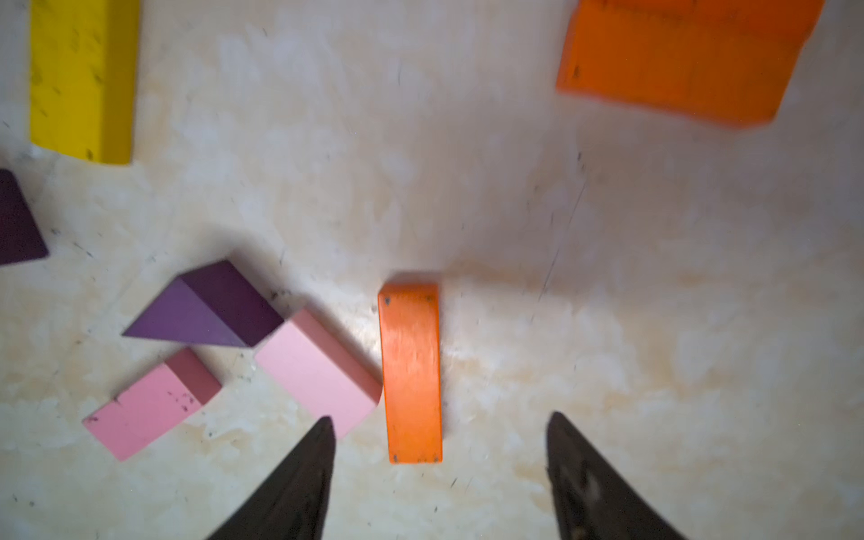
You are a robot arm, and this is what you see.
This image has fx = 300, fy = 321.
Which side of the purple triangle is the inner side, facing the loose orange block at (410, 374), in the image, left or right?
right
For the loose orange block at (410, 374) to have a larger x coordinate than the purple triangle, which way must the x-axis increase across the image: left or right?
right
